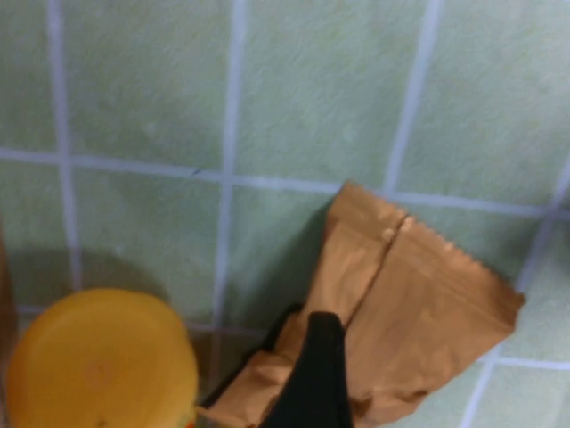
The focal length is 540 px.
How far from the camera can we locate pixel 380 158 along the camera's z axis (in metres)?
0.14

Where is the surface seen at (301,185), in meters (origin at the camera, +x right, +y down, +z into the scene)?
(0.005, -0.010, 0.146)

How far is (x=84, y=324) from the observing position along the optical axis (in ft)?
0.45

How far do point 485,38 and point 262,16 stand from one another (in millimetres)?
52

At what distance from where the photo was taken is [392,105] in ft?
0.44

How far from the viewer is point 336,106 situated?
135mm

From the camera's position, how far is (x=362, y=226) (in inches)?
5.62

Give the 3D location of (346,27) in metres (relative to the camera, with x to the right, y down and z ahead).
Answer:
(0.015, -0.045, 0.126)

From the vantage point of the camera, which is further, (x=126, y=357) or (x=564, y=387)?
(x=564, y=387)

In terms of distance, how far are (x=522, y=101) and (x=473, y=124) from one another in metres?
0.01

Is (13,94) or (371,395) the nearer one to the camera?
(13,94)

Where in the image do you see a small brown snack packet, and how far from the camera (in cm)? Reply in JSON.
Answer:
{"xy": [419, 312], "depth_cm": 15.1}

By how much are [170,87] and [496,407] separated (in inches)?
5.60

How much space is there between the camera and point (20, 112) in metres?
0.14

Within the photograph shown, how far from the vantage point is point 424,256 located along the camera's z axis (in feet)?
0.47

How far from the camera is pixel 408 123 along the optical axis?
0.14 metres

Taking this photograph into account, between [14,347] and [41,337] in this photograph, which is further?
[14,347]

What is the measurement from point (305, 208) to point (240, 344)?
0.05 metres
